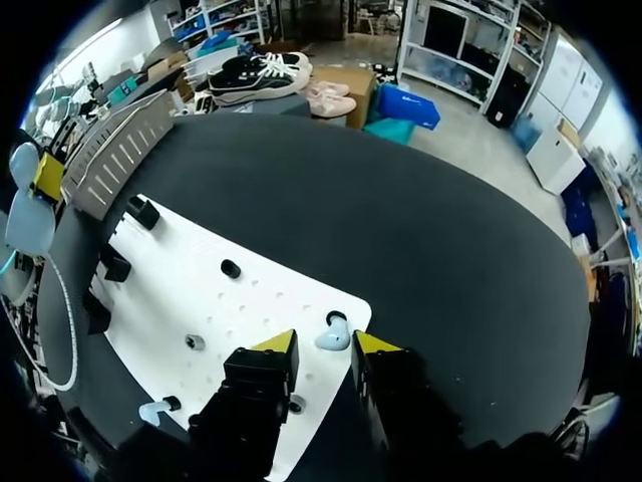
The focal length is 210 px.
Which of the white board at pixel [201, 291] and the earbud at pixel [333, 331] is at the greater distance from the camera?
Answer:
The white board.
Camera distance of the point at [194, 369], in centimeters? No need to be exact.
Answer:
11 centimeters.
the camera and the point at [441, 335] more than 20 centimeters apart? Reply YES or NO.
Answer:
NO.
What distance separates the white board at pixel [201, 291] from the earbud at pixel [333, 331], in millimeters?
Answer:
106 millimeters.
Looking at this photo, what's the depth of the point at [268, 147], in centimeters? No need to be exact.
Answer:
21 centimeters.
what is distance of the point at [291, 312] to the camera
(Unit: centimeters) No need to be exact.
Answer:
13 centimeters.
